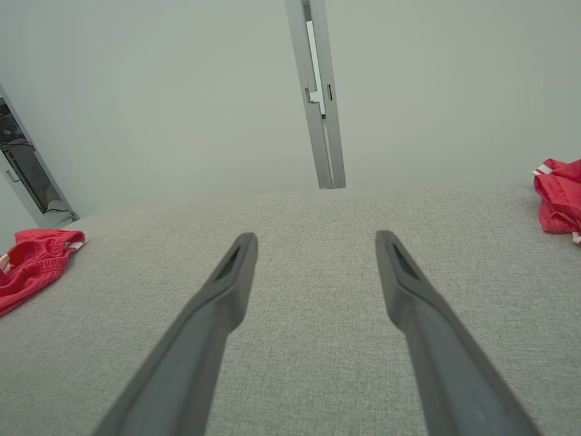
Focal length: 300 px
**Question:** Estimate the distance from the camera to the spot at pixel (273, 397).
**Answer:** Close to 215 millimetres.

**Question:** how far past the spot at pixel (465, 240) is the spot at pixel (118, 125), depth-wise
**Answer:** Looks like 624 millimetres.

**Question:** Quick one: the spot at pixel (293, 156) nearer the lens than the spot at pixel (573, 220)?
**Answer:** No.

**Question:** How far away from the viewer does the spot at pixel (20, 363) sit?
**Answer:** Estimated at 302 millimetres.

